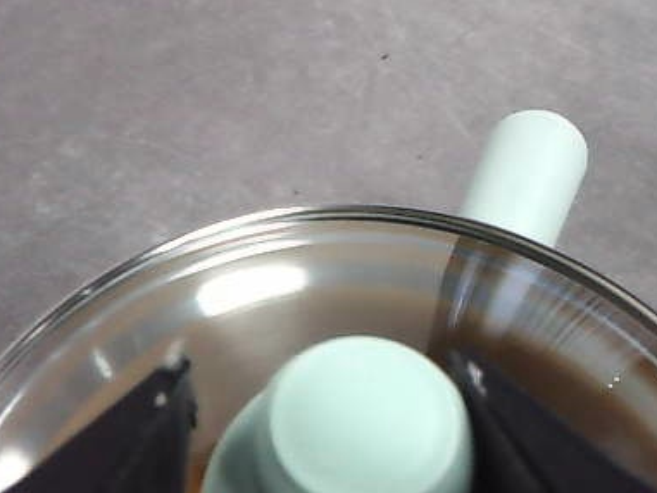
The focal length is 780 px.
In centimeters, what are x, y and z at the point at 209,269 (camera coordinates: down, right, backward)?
(0.5, -2.7, -18.1)

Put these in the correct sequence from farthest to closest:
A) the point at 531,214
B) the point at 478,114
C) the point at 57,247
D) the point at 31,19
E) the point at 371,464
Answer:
the point at 31,19 > the point at 478,114 > the point at 57,247 > the point at 531,214 > the point at 371,464

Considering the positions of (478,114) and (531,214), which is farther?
(478,114)

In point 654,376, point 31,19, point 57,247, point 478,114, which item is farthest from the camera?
point 31,19

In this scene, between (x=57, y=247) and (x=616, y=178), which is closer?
(x=57, y=247)

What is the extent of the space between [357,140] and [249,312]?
249 mm

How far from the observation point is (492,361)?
0.594 feet

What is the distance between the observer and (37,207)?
0.388m

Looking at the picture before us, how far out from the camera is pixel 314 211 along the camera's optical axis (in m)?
0.189

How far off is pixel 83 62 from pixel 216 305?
13.08 inches

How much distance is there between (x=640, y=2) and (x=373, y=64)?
18.5 centimetres

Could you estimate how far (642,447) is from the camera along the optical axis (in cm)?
16.5

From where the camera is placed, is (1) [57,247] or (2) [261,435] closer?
(2) [261,435]

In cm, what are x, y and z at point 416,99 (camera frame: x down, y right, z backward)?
(-8.4, 5.0, -44.0)

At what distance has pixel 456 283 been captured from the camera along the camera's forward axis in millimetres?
185

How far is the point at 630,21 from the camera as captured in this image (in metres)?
0.485

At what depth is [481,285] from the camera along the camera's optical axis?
7.22 inches

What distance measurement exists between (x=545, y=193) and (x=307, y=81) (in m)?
0.248

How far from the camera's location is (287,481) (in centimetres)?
10.2

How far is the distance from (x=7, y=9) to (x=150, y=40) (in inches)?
4.11

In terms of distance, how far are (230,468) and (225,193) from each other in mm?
290

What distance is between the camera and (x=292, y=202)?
1.278ft

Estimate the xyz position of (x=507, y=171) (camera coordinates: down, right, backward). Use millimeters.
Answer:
(-23, 54, -235)
